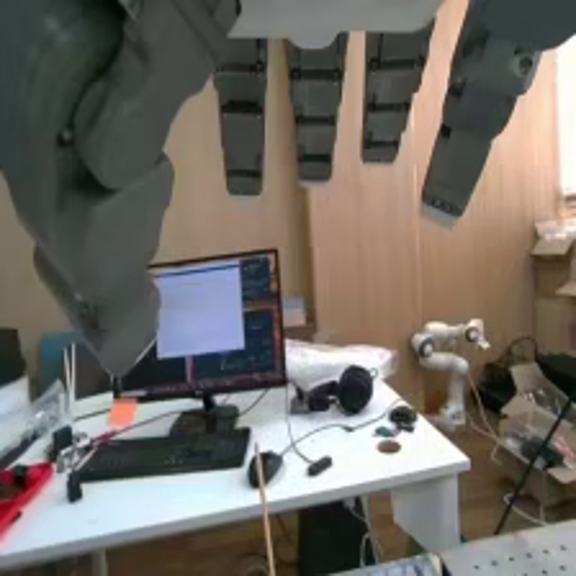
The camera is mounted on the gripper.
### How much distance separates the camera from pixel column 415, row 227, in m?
2.73 m.

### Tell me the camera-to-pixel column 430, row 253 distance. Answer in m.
2.80 m.

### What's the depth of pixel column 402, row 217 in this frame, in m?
2.71 m.

